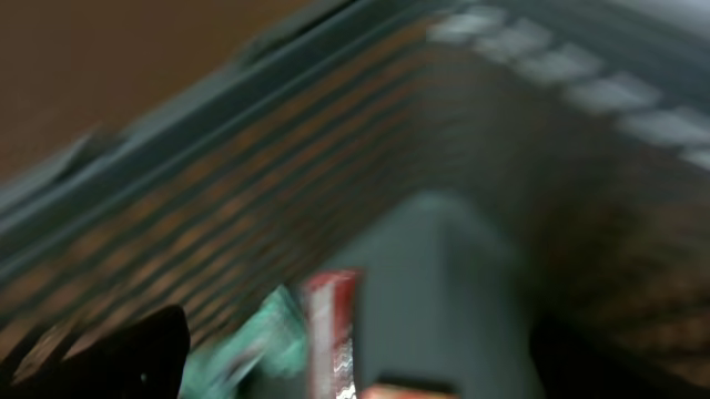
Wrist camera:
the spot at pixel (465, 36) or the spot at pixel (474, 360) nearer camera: the spot at pixel (465, 36)
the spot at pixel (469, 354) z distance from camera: 329 millimetres
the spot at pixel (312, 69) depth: 215 millimetres
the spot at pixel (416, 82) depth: 270 millimetres
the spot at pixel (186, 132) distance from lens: 194 millimetres
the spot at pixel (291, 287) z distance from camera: 369 millimetres
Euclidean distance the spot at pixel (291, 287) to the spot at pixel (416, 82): 232 millimetres
